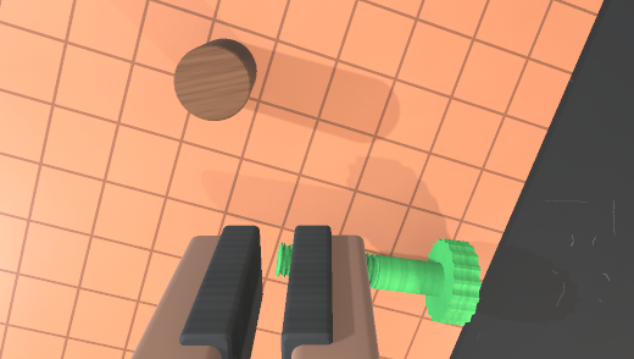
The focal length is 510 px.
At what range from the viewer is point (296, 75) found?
0.228 m

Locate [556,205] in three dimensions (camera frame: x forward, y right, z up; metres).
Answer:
(0.260, 0.123, -0.013)

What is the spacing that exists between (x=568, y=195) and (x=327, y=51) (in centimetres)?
14.4

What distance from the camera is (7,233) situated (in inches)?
9.58

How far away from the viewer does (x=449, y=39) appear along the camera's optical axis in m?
0.227

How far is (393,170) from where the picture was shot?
245mm

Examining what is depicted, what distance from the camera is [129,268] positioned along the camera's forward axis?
0.829ft

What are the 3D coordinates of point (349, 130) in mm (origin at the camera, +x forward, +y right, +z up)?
(237, 15, 23)

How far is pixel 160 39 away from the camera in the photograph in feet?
0.719

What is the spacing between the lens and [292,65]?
0.742 ft

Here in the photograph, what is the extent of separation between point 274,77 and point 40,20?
3.94 inches

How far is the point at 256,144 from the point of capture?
9.32 inches
